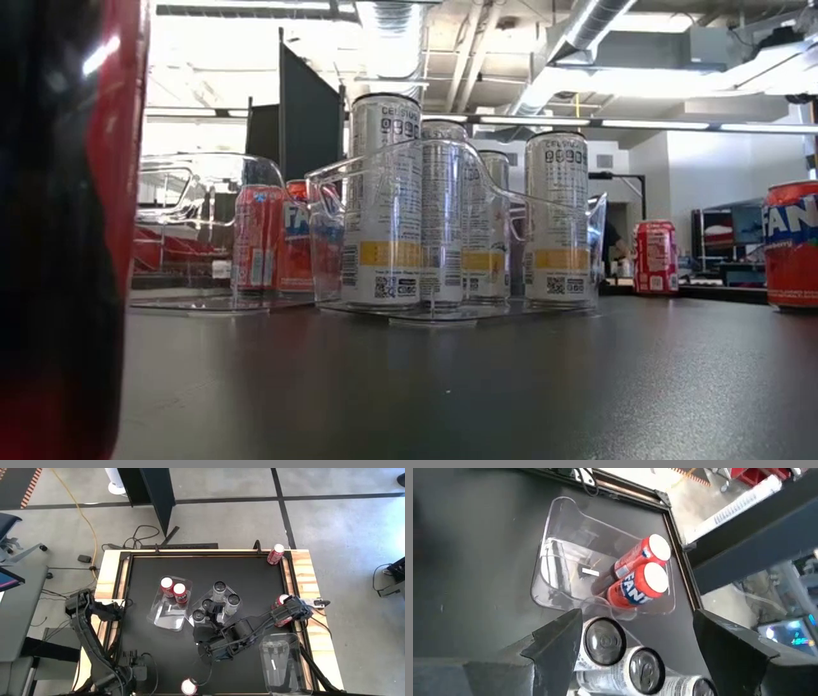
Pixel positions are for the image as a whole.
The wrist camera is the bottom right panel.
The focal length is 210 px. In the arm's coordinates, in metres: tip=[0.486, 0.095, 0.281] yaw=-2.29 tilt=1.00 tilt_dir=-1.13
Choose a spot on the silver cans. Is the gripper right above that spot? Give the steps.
Silver cans: at (621, 654)
Where the gripper would land: (531, 670)
Gap right in the image ≈ 0.067 m
Gap up in the image ≈ 0.007 m
Image right, in the arm's axes = (cos(yaw), sin(yaw)) = (cos(-2.29), sin(-2.29)) = (-0.659, -0.752)
Image up, in the arm's axes = (-sin(yaw), cos(yaw)) = (0.752, -0.659)
Move = gap right × image right + gap up × image up = 0.067 × (-0.659, -0.752) + 0.007 × (0.752, -0.659) = (-0.039, -0.055) m
Goal = tip + move = (0.486, 0.095) + (-0.039, -0.055) = (0.447, 0.040) m
Distance to move = √((-0.039)² + (-0.055)²) = 0.067 m
Lined up (within 0.02 m)? 0.067 ≥ 0.02, so no
